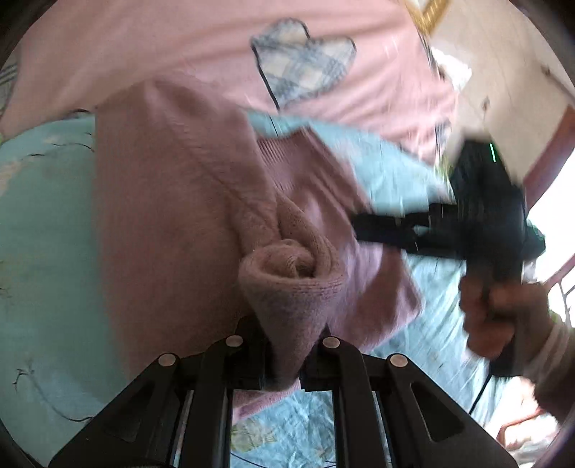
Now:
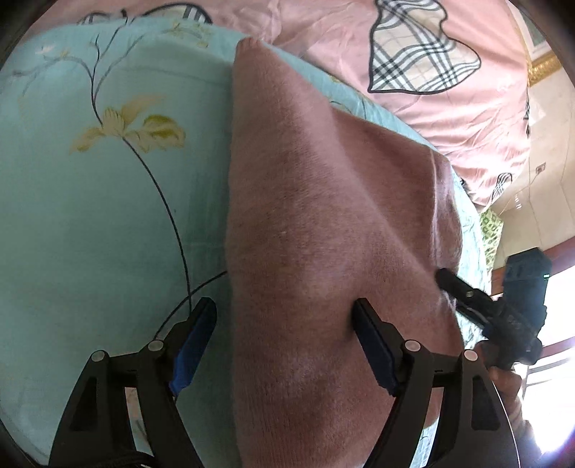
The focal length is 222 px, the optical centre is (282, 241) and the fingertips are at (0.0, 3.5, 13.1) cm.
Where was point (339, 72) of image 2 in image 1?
[249, 105]
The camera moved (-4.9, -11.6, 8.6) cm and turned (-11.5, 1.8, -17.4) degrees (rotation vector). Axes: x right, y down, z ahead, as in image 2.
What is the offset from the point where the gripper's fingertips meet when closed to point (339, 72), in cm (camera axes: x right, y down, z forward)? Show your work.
Match in image 1: (249, 105)
Lens distortion: too large to triangulate
Estimated depth ≈ 20.0 cm
Right of the camera ≈ 6.7 cm
Down from the camera ≈ -19.9 cm
From the fingertips = (right, down, depth) − fingertips = (6.7, -19.9, 20.0) − (0.0, 3.5, 13.1) = (6.7, -23.4, 6.9) cm
Is that point where the fingertips would close? no
